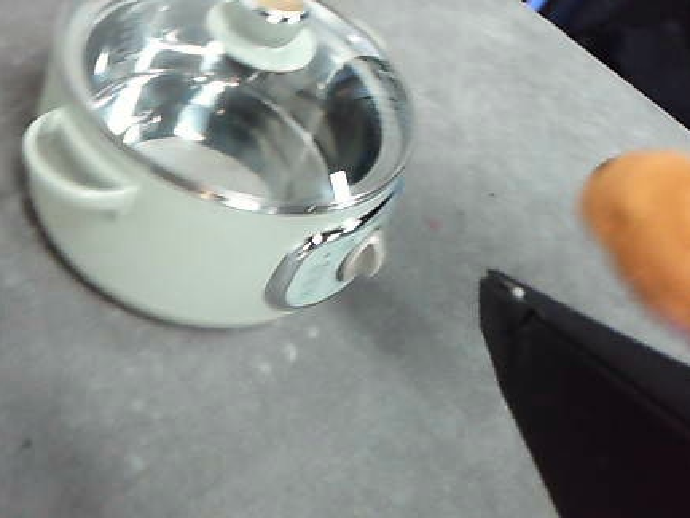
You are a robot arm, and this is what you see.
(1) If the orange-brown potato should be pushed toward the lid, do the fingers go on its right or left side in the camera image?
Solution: right
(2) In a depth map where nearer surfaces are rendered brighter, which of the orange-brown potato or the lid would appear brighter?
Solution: the orange-brown potato
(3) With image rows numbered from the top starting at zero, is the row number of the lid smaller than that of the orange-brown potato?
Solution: yes
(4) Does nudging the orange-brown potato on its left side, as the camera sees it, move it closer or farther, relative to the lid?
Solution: farther
